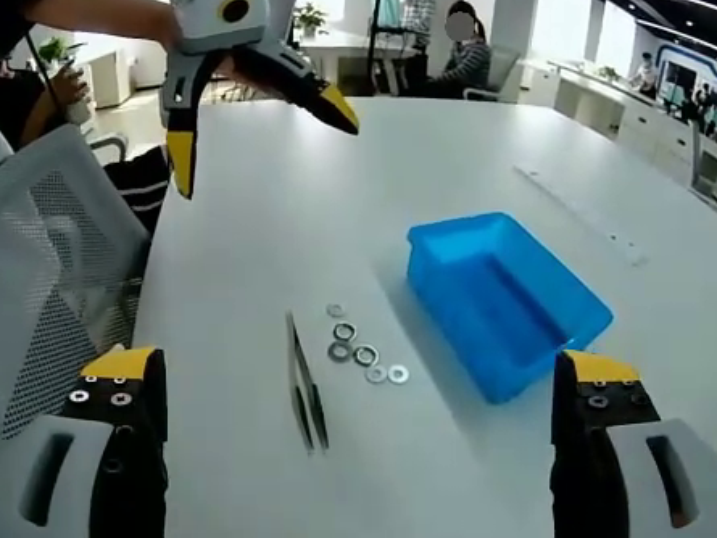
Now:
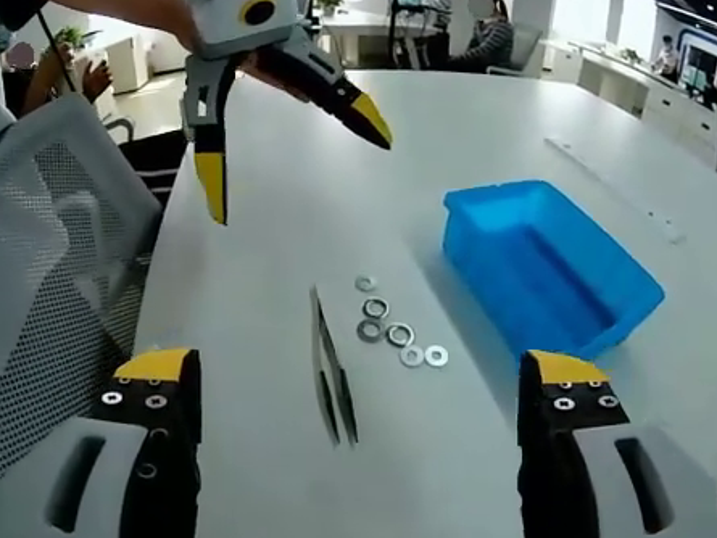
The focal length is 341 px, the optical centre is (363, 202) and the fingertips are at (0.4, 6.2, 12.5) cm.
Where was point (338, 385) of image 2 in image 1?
[311, 400]
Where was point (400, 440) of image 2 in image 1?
[366, 448]
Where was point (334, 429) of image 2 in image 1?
[308, 438]
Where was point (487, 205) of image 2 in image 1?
[448, 238]
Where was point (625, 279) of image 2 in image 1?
[577, 304]
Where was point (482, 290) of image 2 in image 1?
[441, 316]
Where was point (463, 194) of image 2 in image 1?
[426, 228]
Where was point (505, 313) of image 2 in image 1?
[461, 336]
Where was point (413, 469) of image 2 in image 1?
[378, 474]
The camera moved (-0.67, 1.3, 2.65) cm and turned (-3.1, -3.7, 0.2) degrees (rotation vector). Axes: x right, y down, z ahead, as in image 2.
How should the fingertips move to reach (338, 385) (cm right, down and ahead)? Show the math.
In image 1: (311, 400)
Lens distortion: too large to triangulate
Depth ≈ 18.3 cm
Right of the camera ≈ -1.5 cm
Down from the camera ≈ 11.0 cm
From the fingertips = (right, down, depth) - fingertips = (-1.5, 11.0, 18.3) - (0.4, 6.2, 12.5) = (-1.9, 4.8, 5.8) cm
Between the fingers? no
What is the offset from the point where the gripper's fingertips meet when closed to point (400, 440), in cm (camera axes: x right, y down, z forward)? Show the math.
In image 1: (366, 448)
Lens distortion: too large to triangulate
Depth ≈ 15.4 cm
Right of the camera ≈ 2.0 cm
Down from the camera ≈ 13.2 cm
From the fingertips = (right, down, depth) - fingertips = (2.0, 13.2, 15.4) - (0.4, 6.2, 12.5) = (1.6, 7.0, 2.9) cm
Between the fingers? no
